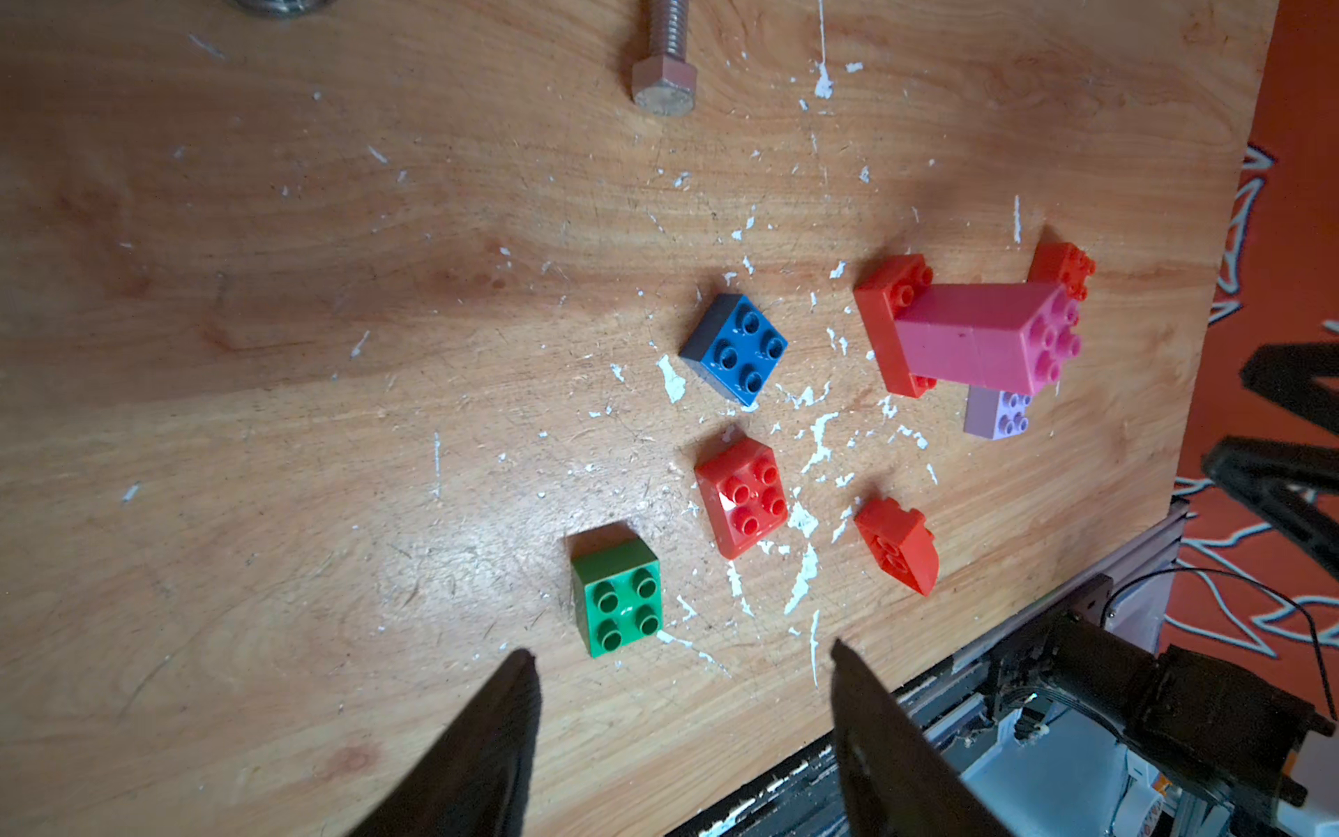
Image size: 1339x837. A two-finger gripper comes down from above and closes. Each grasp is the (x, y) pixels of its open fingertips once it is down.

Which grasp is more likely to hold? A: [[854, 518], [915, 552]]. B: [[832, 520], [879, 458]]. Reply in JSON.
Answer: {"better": "A", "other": "misses"}

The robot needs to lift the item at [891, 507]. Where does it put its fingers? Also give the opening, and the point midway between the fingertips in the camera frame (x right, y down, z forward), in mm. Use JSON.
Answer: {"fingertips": [[877, 594], [905, 497]], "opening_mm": 58, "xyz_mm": [130, 79, 282]}

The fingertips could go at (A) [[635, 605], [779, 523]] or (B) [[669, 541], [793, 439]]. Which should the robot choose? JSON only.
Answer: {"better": "B", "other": "slips"}

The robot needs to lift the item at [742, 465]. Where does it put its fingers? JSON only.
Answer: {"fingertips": [[692, 530], [781, 469]]}

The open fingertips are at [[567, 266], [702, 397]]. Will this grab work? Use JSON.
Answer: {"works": false, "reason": "finger_hits_object"}

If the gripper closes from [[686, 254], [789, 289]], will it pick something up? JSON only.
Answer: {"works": false, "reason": "slips"}

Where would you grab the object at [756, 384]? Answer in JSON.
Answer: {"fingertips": [[672, 309], [772, 383]]}

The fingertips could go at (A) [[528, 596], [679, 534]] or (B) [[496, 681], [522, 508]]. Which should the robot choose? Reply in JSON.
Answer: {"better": "A", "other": "misses"}

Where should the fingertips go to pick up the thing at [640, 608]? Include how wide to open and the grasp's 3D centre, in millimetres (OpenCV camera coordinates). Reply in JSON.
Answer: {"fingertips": [[547, 613], [669, 566]], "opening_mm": 54, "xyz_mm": [-27, 72, 197]}

